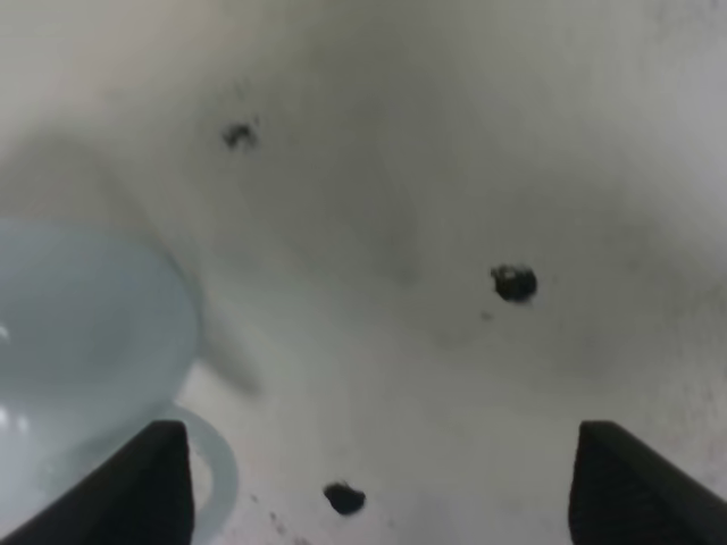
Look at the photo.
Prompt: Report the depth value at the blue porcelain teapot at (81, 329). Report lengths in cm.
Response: about 21.0 cm

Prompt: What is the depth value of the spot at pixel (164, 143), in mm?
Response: about 199 mm

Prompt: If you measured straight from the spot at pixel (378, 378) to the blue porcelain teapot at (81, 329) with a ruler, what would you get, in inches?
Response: about 3.7 in

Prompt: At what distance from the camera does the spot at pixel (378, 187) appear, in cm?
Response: about 17.4 cm

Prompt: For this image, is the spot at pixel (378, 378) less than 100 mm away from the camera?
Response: no

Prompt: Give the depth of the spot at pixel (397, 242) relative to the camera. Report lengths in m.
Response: about 0.174 m

